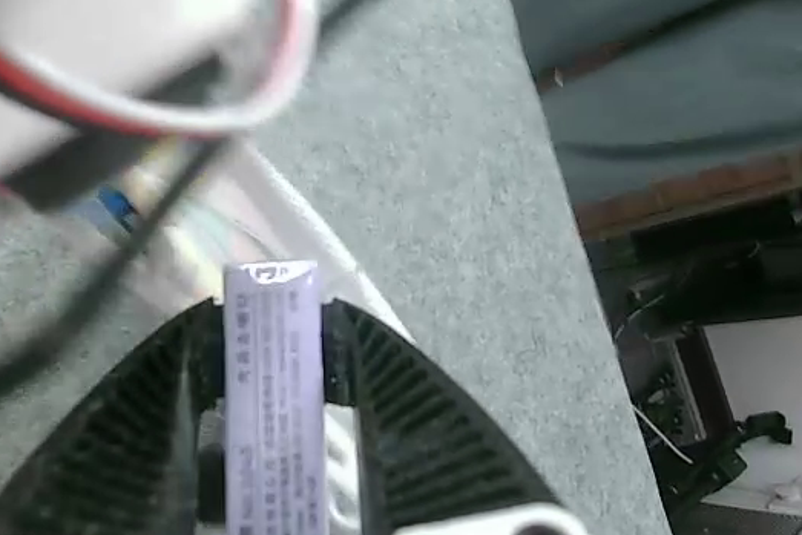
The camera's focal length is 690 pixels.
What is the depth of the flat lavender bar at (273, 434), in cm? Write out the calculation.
Real size: about 1.7 cm
Edge pixels: (225, 435), (323, 433)
Size in pixels = sqrt((323 - 225)^2 + (435 - 433)^2) = 98 px
Depth = focal length * real size / size in pixels = 690 * 1.7 / 98 = 12.0 cm
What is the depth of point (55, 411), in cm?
27.7
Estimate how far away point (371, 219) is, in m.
0.383
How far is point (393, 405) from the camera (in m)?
0.106
